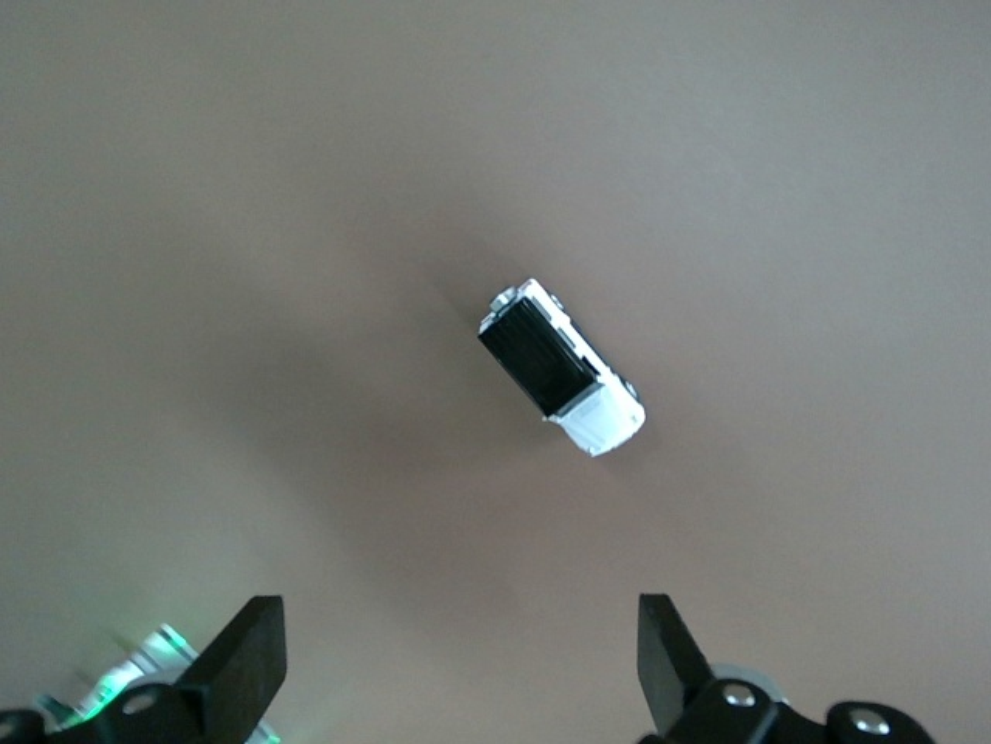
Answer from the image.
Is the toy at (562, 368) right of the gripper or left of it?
Right.
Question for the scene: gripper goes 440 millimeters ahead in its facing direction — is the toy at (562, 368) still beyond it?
No.
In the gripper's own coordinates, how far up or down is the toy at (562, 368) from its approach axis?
50 millimeters up.
